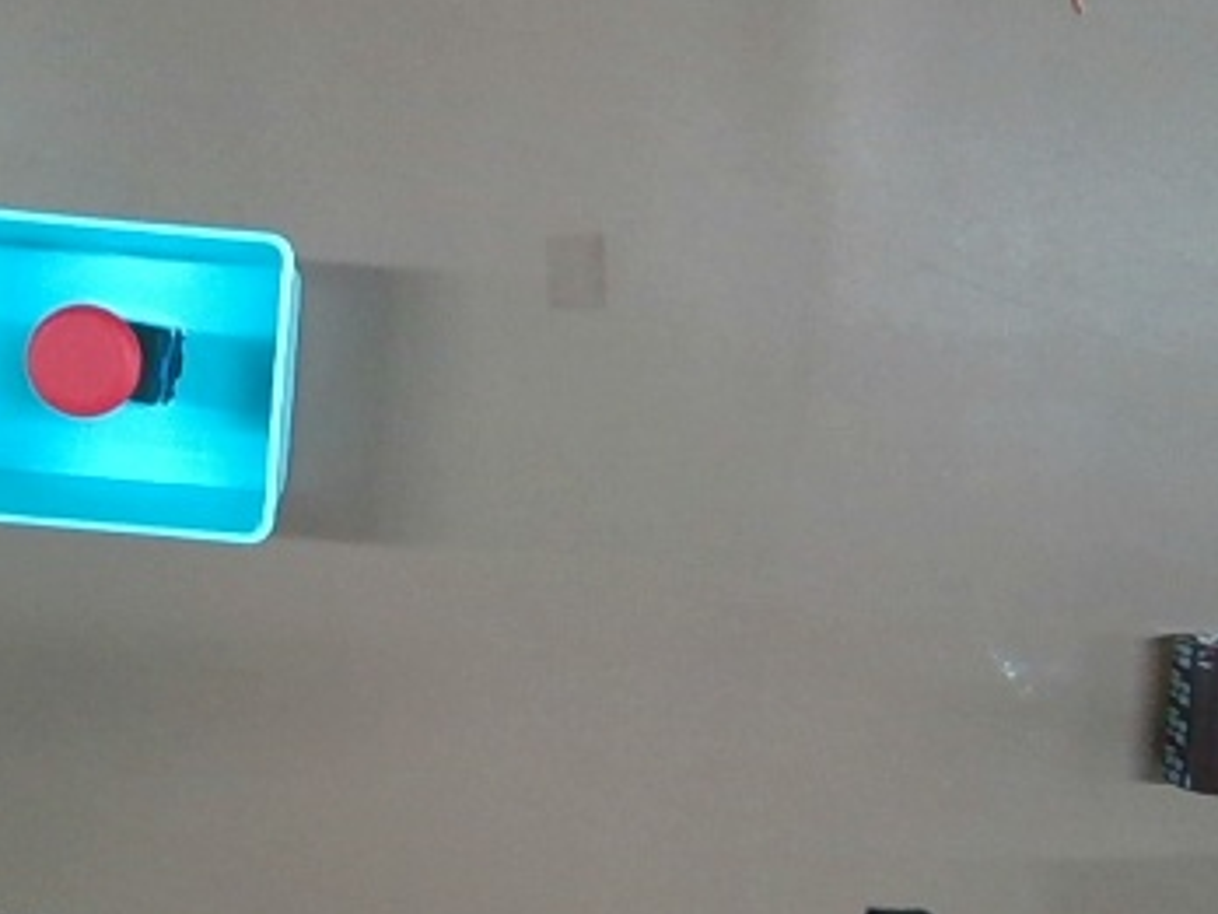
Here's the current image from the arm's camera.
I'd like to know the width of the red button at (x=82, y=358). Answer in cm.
3.7 centimeters
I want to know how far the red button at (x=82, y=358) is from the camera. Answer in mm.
459 millimeters
